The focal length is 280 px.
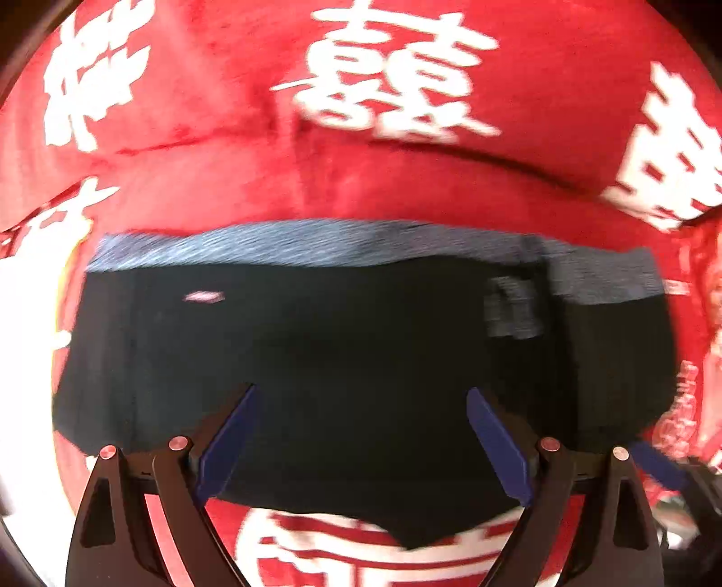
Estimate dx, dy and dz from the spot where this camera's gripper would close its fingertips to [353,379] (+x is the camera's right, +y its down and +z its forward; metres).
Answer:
(-0.005, 0.009, 0.035)

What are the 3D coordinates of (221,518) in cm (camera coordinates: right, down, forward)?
(-10.7, 15.9, 14.6)

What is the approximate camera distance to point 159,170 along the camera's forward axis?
0.729 feet

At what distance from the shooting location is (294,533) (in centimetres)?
15.4

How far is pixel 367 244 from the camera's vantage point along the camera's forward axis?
185 mm

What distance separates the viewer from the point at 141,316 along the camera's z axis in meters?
0.150

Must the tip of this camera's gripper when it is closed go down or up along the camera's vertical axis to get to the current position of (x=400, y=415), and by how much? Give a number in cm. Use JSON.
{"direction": "down", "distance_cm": 2.9}

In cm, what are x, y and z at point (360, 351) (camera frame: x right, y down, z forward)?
(-0.1, 2.7, 16.9)

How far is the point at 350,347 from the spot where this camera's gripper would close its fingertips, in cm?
4.2

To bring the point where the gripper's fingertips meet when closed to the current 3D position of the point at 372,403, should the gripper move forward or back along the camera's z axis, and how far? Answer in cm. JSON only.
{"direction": "forward", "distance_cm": 3.0}

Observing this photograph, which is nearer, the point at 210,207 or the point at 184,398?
the point at 184,398

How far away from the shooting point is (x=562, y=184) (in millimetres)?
233

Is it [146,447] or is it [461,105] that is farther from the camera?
[461,105]

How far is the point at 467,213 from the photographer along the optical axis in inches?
8.72

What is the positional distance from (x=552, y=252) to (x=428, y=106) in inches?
6.14

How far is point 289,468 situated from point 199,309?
0.118 metres

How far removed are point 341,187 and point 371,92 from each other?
3.72 inches

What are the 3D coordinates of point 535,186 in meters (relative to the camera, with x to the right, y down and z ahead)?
(0.185, -0.130, 0.236)

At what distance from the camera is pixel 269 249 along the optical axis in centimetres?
17.5

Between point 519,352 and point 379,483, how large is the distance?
0.123 m

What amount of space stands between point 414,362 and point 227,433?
11.6 cm

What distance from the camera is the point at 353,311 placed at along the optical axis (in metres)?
0.176

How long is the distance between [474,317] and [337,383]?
0.095m

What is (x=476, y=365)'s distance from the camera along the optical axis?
0.528 feet
